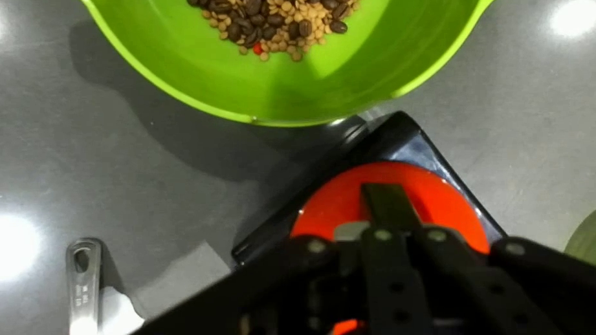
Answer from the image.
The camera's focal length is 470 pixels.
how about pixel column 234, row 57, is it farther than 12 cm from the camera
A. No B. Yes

B. Yes

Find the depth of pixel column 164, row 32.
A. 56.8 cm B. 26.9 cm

B. 26.9 cm

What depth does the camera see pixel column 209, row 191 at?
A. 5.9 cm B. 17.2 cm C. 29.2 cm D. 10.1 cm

C. 29.2 cm

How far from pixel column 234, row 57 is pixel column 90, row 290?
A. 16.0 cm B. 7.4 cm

A. 16.0 cm

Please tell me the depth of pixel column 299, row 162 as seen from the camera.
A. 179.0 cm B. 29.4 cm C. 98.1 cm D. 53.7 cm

B. 29.4 cm

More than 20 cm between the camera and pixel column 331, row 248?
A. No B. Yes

A. No

